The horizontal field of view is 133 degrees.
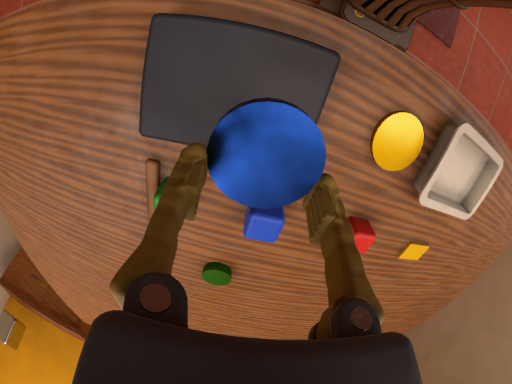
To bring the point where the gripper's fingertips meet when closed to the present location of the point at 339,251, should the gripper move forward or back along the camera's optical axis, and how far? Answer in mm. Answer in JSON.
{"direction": "back", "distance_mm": 45}

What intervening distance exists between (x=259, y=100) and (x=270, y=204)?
0.212 feet

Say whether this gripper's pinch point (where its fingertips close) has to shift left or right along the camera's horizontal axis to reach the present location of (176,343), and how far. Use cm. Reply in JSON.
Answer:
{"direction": "left", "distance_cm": 1.7}

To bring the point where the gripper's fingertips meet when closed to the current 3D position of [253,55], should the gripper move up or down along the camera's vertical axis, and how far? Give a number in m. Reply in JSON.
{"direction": "up", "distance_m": 0.135}

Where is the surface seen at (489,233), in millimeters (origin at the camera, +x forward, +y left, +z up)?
(437, -801, -142)

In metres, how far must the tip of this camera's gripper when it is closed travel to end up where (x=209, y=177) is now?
0.216

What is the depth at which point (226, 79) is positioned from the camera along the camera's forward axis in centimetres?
21.6

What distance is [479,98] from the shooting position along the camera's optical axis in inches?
33.32

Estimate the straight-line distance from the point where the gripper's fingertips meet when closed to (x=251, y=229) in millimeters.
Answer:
199

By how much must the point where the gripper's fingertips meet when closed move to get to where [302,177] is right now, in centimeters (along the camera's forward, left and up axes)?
(-0.8, -2.5, 0.1)

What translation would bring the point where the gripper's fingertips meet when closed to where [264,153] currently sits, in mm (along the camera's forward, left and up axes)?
(-17, -3, 13)

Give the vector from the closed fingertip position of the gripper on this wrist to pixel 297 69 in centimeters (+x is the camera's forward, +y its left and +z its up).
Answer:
(7.3, -4.2, 12.3)

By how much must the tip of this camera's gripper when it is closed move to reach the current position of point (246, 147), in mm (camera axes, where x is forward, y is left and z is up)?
(-19, 7, 16)

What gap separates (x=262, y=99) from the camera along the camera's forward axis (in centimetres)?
10.6

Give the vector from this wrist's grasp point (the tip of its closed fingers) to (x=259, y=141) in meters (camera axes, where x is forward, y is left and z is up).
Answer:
(-0.021, 0.000, 0.019)

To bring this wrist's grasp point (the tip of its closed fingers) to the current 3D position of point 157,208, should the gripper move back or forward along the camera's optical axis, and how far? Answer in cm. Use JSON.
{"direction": "back", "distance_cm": 5.4}

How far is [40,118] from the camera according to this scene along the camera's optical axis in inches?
10.25

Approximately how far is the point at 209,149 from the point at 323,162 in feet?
0.211

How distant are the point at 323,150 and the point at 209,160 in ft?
0.210

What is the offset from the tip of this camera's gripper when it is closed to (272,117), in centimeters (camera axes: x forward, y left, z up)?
(-2.9, -0.6, 3.0)
